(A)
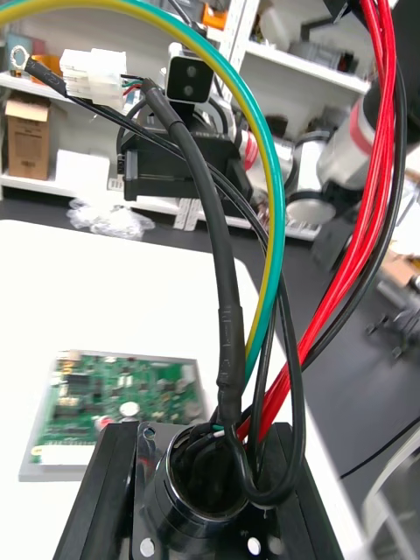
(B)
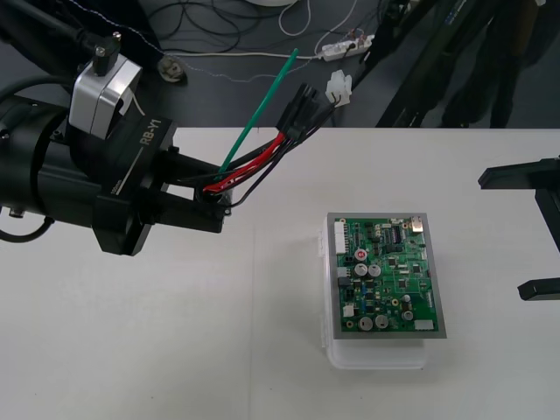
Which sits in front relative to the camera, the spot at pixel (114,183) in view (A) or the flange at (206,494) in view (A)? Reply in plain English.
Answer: The flange at (206,494) in view (A), I think.
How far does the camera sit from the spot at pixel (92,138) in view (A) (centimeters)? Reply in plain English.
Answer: About 253 cm.
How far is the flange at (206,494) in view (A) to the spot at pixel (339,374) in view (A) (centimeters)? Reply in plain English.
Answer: I get 207 cm.
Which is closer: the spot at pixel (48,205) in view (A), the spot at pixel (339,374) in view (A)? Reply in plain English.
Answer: The spot at pixel (339,374) in view (A) is in front.
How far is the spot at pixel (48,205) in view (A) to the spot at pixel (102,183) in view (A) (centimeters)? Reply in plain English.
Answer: Somewhere around 41 cm.
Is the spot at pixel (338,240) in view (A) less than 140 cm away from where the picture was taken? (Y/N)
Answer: N.
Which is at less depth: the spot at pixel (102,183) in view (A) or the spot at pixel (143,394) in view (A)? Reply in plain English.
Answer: It looks like the spot at pixel (143,394) in view (A) is nearer.
